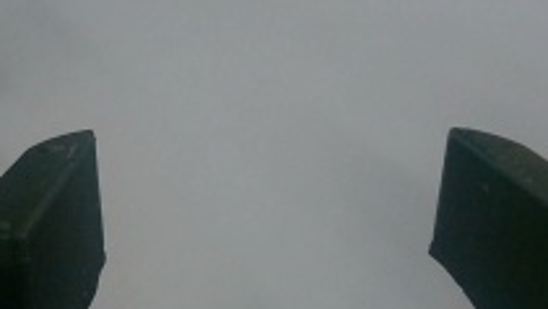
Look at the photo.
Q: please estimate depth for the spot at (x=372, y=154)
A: 0.247 m
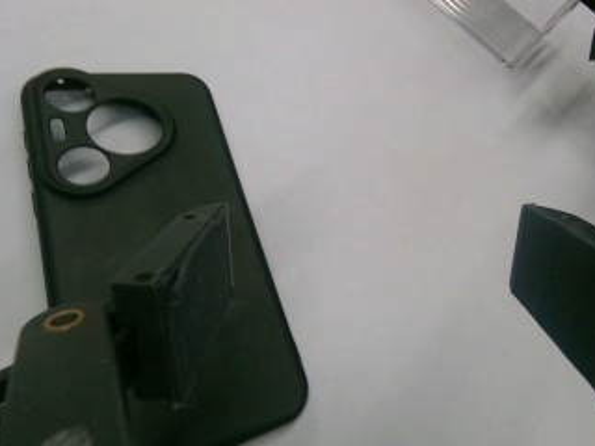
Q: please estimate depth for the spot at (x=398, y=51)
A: 0.283 m
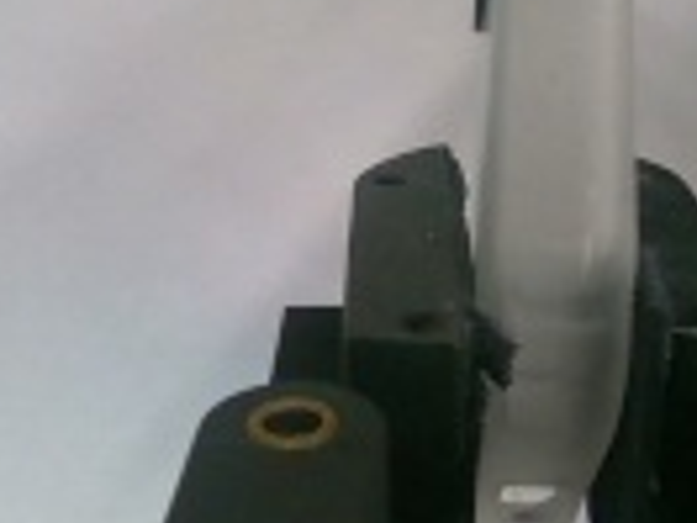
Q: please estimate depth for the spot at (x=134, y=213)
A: 0.241 m
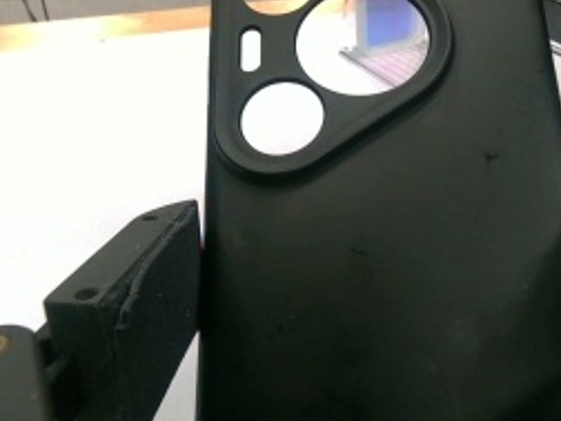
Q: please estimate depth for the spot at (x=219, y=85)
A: 0.104 m
